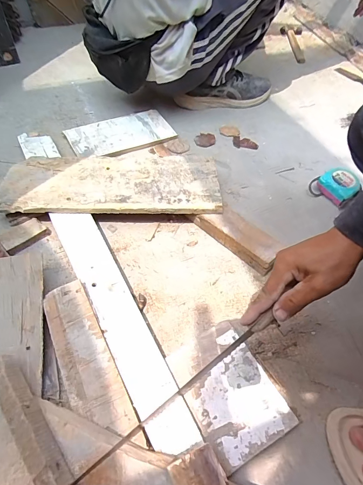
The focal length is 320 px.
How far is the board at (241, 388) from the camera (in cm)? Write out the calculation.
Opposite edges: (198, 337), (266, 446)
Actual size: about 19.2 cm
Size in the image = sqrt((266 - 198)^2 + (446 - 337)^2) = 128 px
Distance = focal length * actual size / size in the image = 320 * 19.2 / 128 = 48.0 cm
